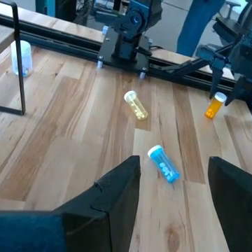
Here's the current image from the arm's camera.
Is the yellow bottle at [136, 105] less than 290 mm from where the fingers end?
no

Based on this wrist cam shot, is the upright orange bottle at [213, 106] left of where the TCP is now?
no

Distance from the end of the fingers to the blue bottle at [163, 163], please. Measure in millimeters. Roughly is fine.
Straight-line range from the fingertips to the blue bottle at [163, 163]: 276 mm.

